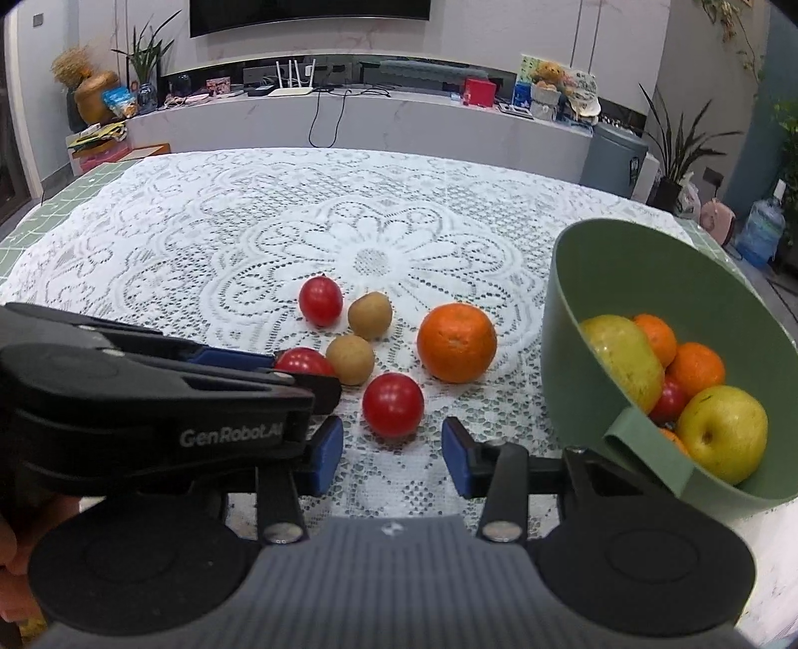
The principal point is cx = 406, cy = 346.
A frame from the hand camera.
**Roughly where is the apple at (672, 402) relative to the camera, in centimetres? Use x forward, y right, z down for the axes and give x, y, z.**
(17.4, 16.5, 3.9)

